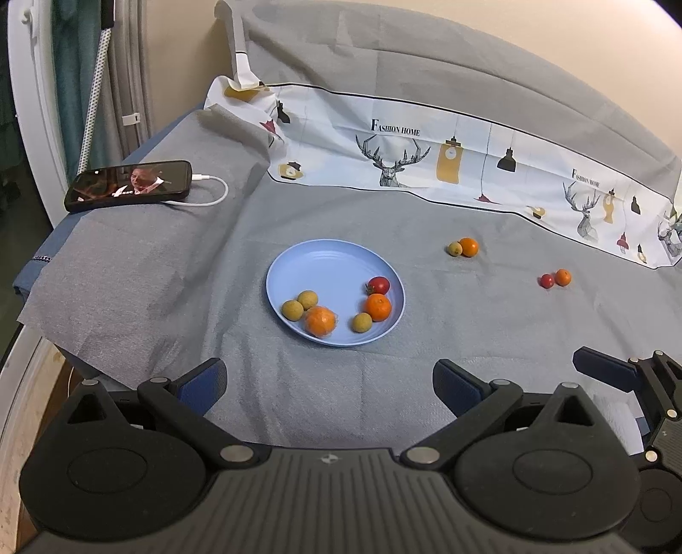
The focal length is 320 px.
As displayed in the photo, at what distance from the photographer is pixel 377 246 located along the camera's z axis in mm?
546

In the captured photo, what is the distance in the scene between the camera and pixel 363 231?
56.7 cm

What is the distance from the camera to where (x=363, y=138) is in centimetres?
69.5

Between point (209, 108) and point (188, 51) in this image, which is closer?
point (209, 108)

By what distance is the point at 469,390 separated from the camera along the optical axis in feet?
0.337

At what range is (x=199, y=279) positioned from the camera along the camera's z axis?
0.363 m

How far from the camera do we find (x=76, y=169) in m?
0.657

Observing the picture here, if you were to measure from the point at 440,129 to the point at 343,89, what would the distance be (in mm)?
249

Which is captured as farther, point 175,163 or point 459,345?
point 459,345

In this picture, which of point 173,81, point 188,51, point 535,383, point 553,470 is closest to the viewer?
point 553,470

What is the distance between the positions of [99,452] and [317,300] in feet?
1.229

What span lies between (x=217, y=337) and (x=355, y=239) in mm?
290

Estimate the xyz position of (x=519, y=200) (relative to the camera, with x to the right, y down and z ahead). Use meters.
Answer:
(0.495, -0.226, 0.718)

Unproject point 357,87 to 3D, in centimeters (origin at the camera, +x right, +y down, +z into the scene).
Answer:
(5.6, -44.5, 61.7)

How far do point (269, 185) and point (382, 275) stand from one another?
0.313 meters

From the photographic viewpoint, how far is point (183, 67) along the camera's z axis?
28.28 inches

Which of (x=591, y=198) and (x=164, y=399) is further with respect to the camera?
(x=591, y=198)

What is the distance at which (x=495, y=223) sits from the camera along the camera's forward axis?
0.636 m

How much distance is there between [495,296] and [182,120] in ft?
1.938

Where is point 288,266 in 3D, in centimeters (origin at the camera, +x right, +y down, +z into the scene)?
(-6.4, -2.7, 46.3)

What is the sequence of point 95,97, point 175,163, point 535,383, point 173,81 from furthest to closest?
point 173,81
point 95,97
point 535,383
point 175,163

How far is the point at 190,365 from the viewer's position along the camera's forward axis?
12.61 inches

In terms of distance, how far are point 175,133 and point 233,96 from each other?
0.212 m
